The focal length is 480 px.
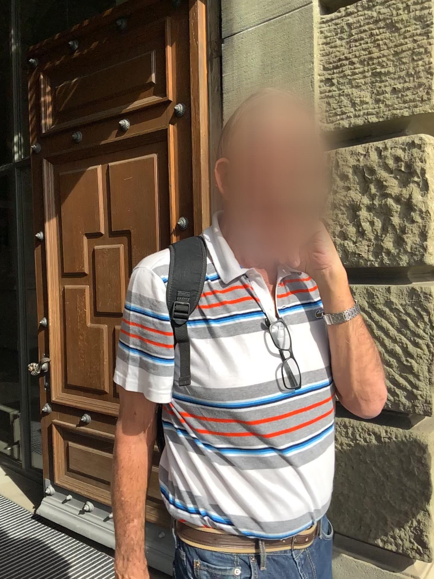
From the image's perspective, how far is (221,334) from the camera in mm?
909

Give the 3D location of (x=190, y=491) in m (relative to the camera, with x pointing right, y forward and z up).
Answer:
(-0.05, 0.87, -0.37)

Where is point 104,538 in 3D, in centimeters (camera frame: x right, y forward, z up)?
(-62, 265, -140)

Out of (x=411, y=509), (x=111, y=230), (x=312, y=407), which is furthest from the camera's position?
(x=111, y=230)

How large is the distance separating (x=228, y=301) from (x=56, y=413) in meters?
2.39

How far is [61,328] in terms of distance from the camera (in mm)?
2850

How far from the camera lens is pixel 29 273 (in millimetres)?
3508

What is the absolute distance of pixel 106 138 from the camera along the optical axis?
101 inches

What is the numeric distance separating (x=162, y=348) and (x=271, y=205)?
1.05 ft

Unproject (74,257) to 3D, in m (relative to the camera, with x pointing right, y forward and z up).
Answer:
(-0.81, 2.77, 0.15)

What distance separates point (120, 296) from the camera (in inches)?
100

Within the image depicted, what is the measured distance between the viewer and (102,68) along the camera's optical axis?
2.56 meters

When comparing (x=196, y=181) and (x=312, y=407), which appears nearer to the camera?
(x=312, y=407)

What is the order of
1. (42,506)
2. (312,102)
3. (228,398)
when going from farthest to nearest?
1. (42,506)
2. (312,102)
3. (228,398)

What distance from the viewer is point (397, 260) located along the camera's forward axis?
166 centimetres

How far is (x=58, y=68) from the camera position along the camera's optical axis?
276 centimetres

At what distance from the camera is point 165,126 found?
233 cm

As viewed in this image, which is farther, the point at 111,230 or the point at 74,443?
the point at 74,443

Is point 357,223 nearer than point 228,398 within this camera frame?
No

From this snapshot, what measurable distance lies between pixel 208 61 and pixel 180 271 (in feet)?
5.18

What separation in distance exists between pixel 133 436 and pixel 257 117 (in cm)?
67

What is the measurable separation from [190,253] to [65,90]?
2.26 m

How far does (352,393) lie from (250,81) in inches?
60.0
